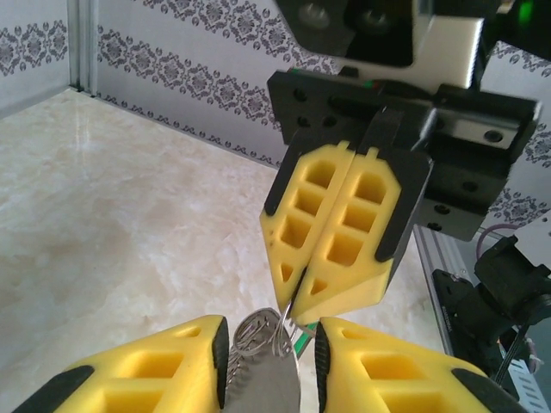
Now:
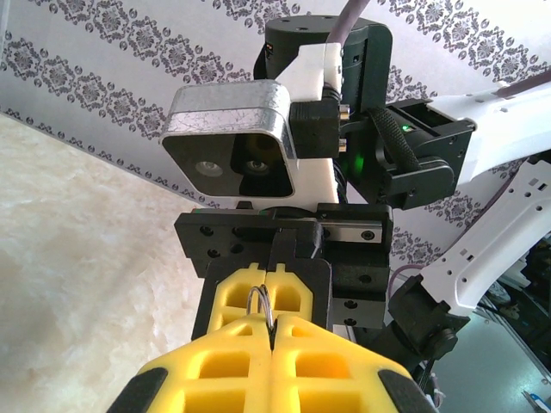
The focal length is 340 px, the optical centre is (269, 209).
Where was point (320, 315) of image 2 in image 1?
moved
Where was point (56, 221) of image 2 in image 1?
[153, 194]
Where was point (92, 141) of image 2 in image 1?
[177, 117]
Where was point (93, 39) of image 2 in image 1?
[168, 19]
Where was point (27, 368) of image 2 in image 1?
[142, 315]
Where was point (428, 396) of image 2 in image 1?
[522, 363]
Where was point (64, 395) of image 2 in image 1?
hidden
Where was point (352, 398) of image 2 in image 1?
on the gripper
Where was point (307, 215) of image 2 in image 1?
moved
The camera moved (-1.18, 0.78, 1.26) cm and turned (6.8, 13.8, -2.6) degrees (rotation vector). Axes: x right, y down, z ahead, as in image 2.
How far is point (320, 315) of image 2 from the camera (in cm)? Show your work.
In image 1: it moved, so can't triangulate
Depth by eye ≈ 12.3 cm
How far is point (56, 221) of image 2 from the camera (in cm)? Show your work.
In image 1: (153, 194)
Lens distortion: small
With the camera's turn undone = (153, 194) rotated by (-6.8, -13.8, 2.6) degrees = (51, 227)
Parallax in y = 227 - 221 = 6 px, too small to triangulate
Depth by eye ≈ 42.0 cm
